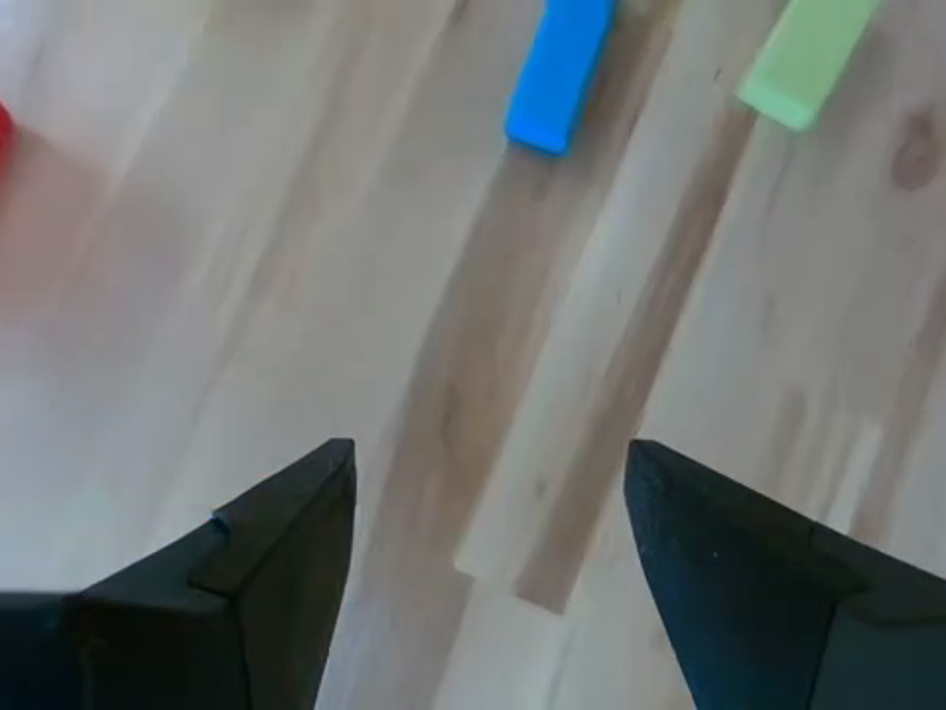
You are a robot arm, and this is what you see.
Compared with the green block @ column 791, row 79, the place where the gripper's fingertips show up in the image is lower.
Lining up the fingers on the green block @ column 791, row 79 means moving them 12.4 centimeters right and 7.4 centimeters up.
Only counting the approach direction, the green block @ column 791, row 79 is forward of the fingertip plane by 17.2 centimeters.
